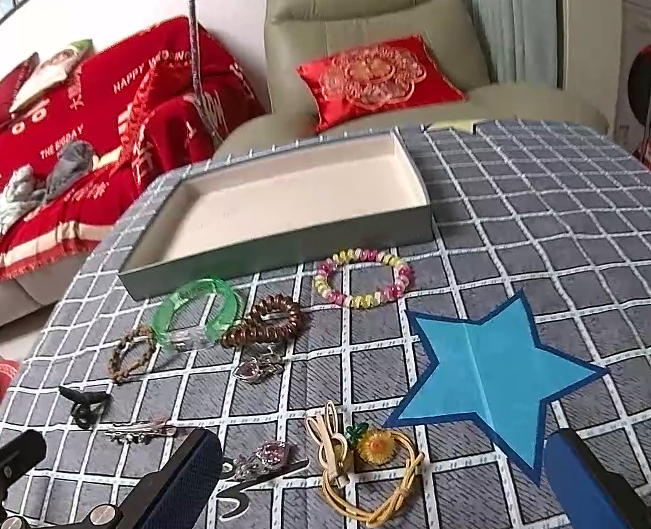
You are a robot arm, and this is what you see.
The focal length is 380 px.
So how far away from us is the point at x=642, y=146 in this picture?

Close to 116.0 cm.

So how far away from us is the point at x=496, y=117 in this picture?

Close to 79.1 cm.

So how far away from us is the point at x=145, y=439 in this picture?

Close to 21.6 cm.

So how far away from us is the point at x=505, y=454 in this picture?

Close to 15.8 cm.

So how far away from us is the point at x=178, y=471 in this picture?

Close to 8.0 cm.

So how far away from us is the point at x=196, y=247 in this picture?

Close to 39.0 cm.

